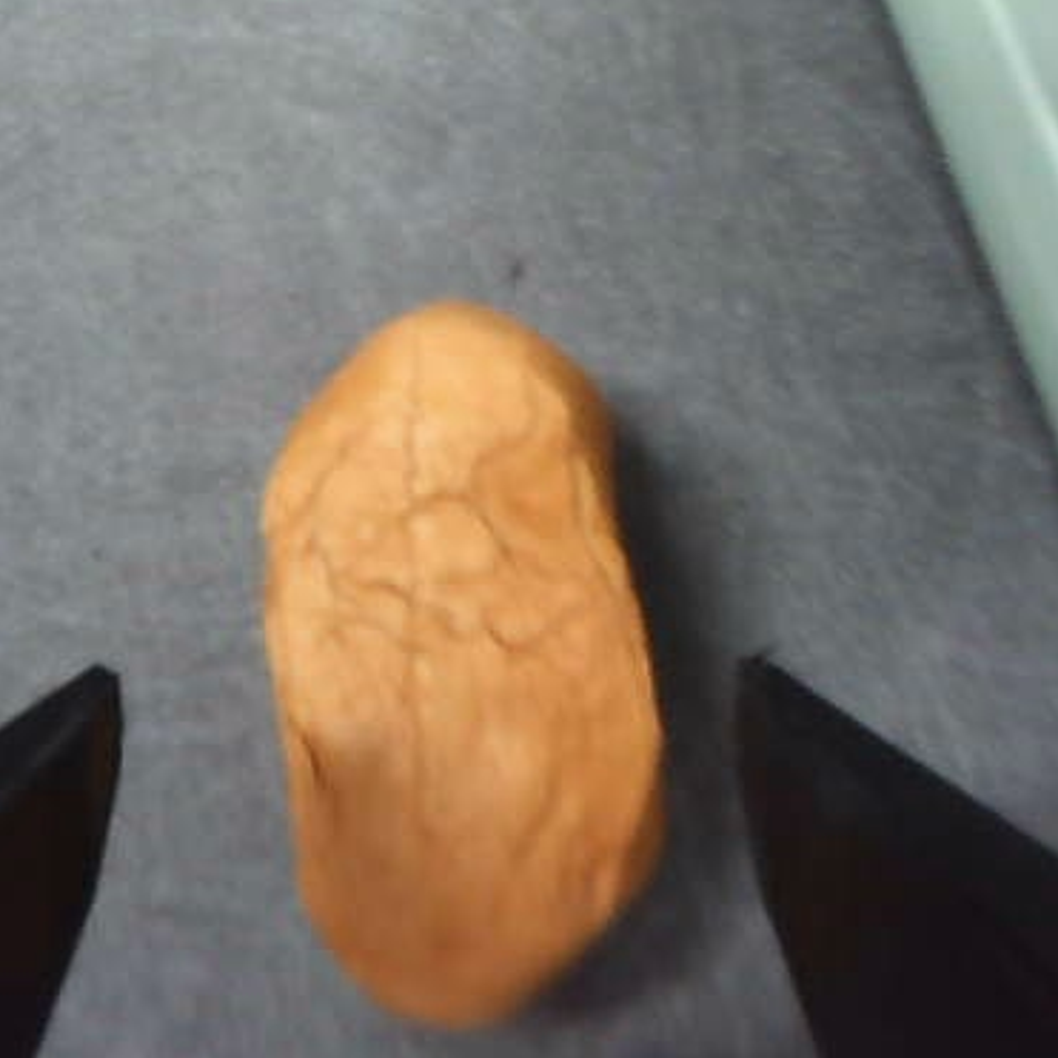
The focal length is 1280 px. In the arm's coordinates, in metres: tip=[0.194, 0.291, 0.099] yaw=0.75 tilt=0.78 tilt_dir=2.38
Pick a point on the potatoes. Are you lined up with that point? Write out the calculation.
Potatoes: pixel (460, 648)
Spot straight below the gripper: (444, 750)
Error right in the image ~ 0.002 m
Error up in the image ~ 0.011 m
Image right, in the arm's axes = (cos(yaw), sin(yaw)) = (cos(0.75), sin(0.75)) = (0.732, 0.682)
Image up, in the arm's axes = (-sin(yaw), cos(yaw)) = (-0.682, 0.732)
Move = error right * image right + error up * image up = 0.002 * (0.732, 0.682) + 0.011 * (-0.682, 0.732) = (-0.006, 0.009) m
New position = tip + move = (0.194, 0.291) + (-0.006, 0.009) = (0.188, 0.300) m
Distance to move = sqrt((-0.006)**2 + 0.009**2) = 0.011 m
Lined up (within 0.02 m)? 0.011 < 0.02, so yes
